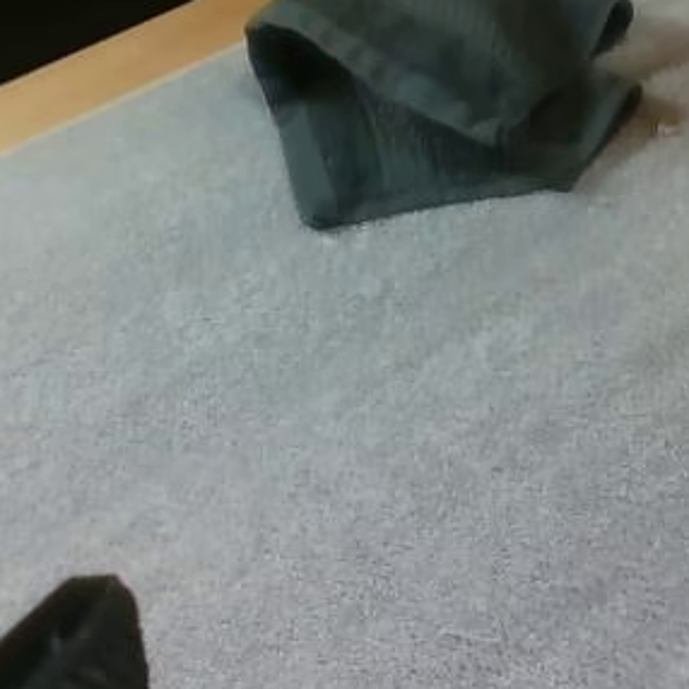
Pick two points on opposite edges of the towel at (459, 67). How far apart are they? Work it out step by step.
Real size ≈ 16.5 cm
Edge pixels: (268, 99), (615, 42)
Size in pixels = √((615 − 268)² + (99 − 42)²) = 352 px
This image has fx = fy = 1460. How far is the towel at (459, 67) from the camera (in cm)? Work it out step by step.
Distance from the camera = focal length × real size / size in pixels = 1460 × 16.5 / 352 = 68.4 cm
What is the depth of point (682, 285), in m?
0.567
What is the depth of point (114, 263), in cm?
59.3
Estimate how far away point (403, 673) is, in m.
0.443
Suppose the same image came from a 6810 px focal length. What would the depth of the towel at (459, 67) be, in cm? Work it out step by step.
Distance from the camera = focal length × real size / size in pixels = 6810 × 16.5 / 352 = 319.2 cm
